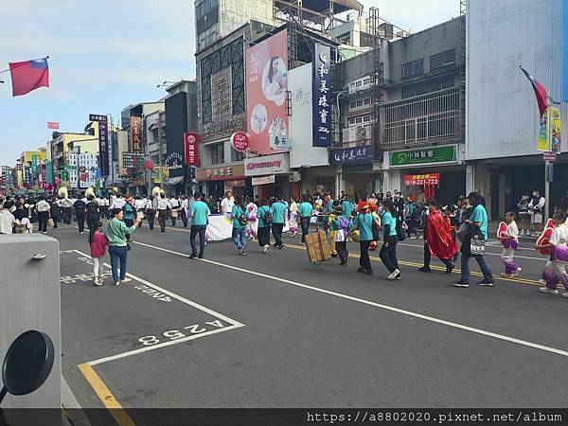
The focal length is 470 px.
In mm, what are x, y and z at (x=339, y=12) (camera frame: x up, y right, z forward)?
(18143, 5018, 42250)

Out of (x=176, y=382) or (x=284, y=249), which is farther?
(x=284, y=249)

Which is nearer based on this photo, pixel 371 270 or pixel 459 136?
pixel 371 270

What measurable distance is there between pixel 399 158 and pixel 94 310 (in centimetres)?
1997

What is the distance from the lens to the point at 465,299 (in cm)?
759

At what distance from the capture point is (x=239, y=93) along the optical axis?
37.4m

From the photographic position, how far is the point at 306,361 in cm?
504

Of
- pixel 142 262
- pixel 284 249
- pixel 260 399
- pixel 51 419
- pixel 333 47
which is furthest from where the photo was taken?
pixel 333 47

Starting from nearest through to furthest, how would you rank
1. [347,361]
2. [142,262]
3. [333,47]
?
[347,361]
[142,262]
[333,47]

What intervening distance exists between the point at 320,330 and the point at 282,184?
96.4 ft

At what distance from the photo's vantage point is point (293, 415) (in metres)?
3.87

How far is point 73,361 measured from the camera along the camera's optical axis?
5250mm

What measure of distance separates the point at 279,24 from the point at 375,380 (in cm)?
4172

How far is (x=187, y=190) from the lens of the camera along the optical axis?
47.3m

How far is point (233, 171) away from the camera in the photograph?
124ft

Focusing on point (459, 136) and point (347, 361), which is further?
point (459, 136)

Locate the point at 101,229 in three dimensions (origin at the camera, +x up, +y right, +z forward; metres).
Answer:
(-0.36, -3.98, 10.20)

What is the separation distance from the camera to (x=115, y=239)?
30.2ft

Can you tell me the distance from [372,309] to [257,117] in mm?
28974

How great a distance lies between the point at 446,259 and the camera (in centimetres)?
1012

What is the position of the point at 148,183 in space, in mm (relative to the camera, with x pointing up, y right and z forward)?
(3442, -15679, 53812)

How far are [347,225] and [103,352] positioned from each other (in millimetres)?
7305

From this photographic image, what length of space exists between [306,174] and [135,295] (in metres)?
24.5
